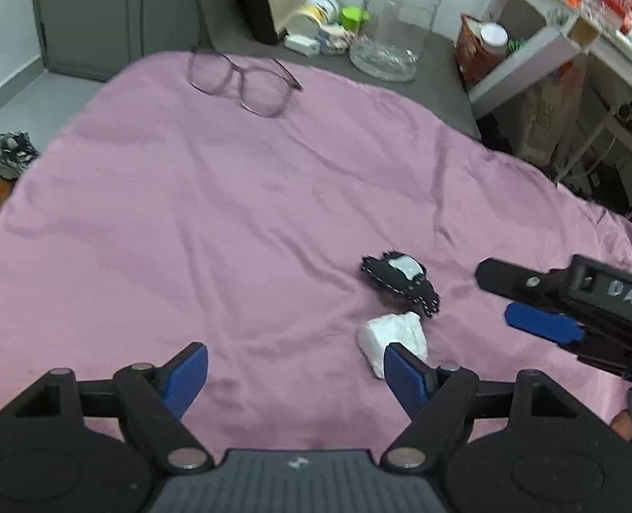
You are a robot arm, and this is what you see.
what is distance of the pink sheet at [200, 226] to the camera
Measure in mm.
285

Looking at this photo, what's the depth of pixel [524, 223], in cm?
36.8

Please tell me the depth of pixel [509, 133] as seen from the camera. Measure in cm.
78.1

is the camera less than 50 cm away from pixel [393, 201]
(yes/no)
yes

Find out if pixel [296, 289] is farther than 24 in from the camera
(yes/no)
no

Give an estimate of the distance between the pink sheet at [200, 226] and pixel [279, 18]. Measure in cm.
45.0

